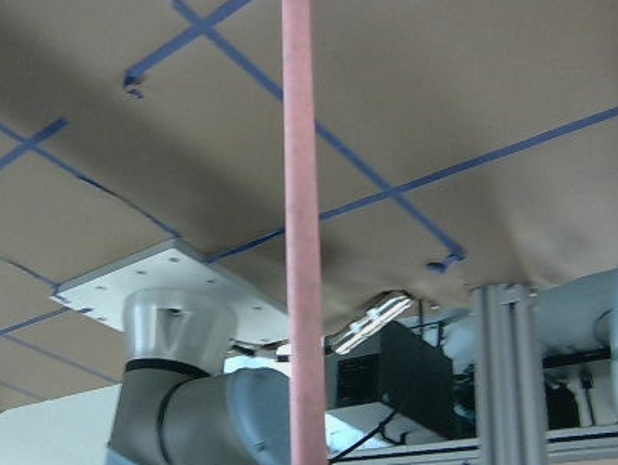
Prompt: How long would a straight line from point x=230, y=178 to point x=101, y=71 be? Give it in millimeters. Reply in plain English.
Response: The distance of point x=230, y=178 from point x=101, y=71 is about 163 mm.

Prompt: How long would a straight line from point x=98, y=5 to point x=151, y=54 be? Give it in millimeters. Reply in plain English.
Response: The distance of point x=98, y=5 from point x=151, y=54 is about 54 mm.

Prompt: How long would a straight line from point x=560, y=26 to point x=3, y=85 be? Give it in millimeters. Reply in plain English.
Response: The distance of point x=560, y=26 from point x=3, y=85 is about 432 mm.

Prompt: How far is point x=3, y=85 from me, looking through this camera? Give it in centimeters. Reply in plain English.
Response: From where the picture was taken, point x=3, y=85 is about 58.6 cm away.

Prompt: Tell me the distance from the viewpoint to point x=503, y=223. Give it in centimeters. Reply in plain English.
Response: The distance from the camera to point x=503, y=223 is 70.3 cm.

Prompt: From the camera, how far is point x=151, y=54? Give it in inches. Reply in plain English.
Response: The camera sees point x=151, y=54 at a depth of 21.4 in.

